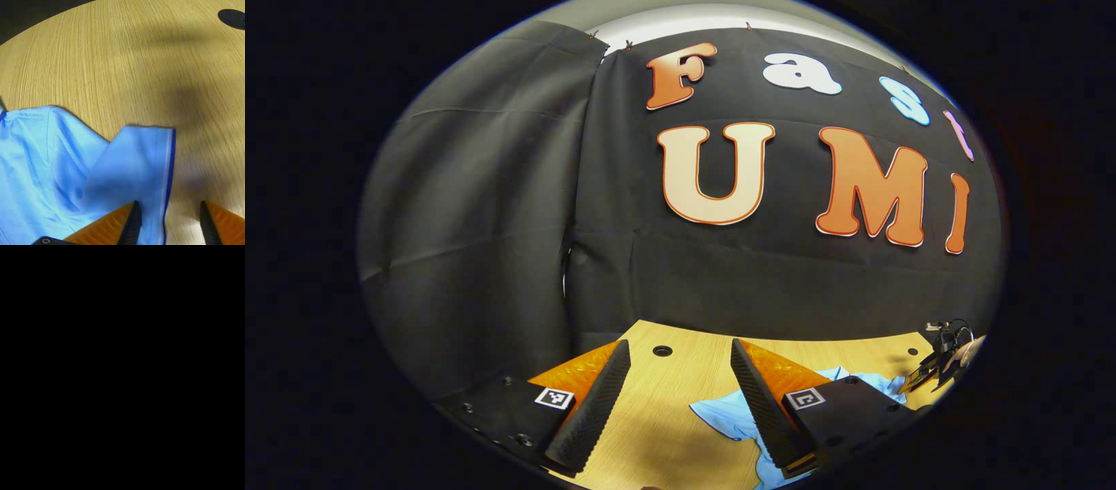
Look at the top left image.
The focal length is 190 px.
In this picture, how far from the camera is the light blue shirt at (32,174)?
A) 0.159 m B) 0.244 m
A)

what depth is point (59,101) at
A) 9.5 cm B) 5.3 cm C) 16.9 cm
C)

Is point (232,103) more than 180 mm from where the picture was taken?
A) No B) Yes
A)

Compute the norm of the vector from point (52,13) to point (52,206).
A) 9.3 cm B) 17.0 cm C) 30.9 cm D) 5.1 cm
C)

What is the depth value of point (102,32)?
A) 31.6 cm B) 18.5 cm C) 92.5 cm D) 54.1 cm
B)

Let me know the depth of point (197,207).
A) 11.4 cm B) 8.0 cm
A)

